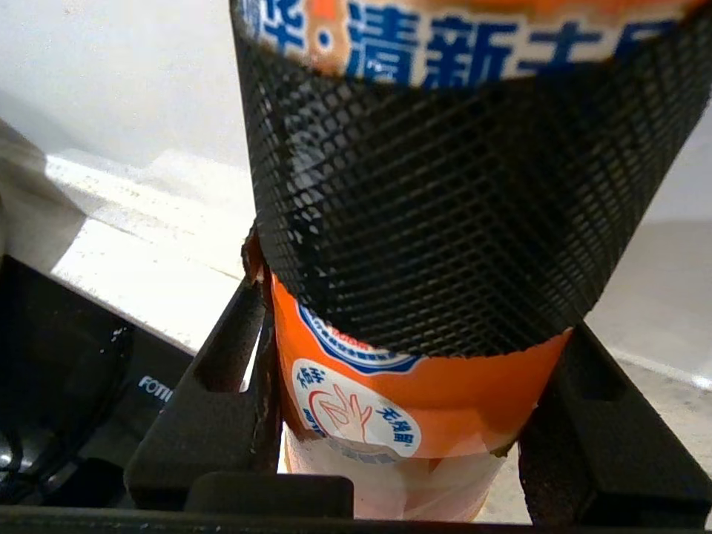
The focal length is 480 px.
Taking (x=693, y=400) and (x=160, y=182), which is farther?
(x=160, y=182)

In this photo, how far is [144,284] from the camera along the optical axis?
1.046 feet

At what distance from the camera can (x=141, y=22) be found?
18.8 cm

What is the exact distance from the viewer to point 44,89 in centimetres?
27.3

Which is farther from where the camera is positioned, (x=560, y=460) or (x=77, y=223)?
(x=77, y=223)

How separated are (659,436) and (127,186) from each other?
0.319m

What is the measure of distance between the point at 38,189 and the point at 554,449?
431 mm

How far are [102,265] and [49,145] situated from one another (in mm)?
92

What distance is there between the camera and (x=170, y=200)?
11.66 inches

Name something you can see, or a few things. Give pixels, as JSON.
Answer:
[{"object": "detergent bottle", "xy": [420, 401]}]

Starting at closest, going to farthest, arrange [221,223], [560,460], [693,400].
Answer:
[560,460]
[693,400]
[221,223]

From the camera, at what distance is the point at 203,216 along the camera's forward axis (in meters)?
0.285

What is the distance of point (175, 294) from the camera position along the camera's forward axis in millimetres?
308

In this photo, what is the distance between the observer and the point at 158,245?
0.337 meters

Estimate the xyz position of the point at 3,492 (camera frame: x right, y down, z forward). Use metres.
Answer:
(-0.186, 0.119, 0.247)

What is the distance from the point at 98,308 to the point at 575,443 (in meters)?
0.308

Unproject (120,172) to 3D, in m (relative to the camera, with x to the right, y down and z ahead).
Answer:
(-0.152, -0.061, 0.308)

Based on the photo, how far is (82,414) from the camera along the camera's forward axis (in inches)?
10.50
